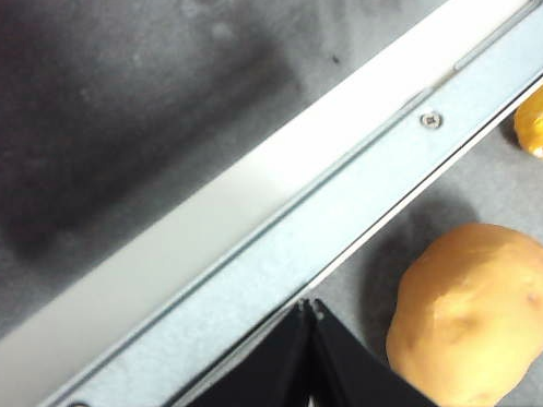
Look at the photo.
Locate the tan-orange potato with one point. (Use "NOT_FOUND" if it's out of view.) (473, 314)
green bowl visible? no
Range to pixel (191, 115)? 23.1 centimetres
